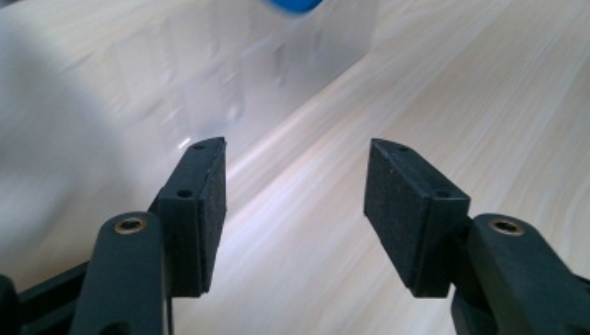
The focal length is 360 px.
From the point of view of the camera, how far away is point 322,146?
0.238 meters

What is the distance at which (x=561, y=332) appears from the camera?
51 millimetres

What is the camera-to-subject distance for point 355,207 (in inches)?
8.20

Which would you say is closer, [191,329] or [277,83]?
[191,329]

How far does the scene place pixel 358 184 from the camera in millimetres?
219

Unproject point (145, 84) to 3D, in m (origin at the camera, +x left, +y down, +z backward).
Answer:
(0.109, -0.060, -0.255)

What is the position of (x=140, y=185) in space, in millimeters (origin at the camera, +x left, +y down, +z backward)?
(76, 9, -172)

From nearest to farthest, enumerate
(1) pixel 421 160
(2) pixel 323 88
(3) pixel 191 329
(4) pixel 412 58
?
(1) pixel 421 160 < (3) pixel 191 329 < (2) pixel 323 88 < (4) pixel 412 58

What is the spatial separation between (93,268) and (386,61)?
0.285m

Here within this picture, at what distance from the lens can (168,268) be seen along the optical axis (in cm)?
7.9

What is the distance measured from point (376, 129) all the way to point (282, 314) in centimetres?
14.0

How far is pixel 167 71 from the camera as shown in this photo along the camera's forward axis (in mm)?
267

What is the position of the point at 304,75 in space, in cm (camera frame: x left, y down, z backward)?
(-0.6, -6.2, -24.3)

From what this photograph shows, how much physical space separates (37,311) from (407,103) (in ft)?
0.832

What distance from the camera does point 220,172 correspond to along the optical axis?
0.347 ft

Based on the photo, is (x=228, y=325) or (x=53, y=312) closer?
(x=53, y=312)

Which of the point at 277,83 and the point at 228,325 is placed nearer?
the point at 228,325

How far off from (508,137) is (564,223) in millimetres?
66

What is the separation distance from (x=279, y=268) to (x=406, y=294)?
0.207 ft

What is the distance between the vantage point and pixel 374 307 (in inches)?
6.76

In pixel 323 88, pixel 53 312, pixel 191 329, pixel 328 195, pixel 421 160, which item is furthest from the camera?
pixel 323 88

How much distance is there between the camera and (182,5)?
1.151 ft

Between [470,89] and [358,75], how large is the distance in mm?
85
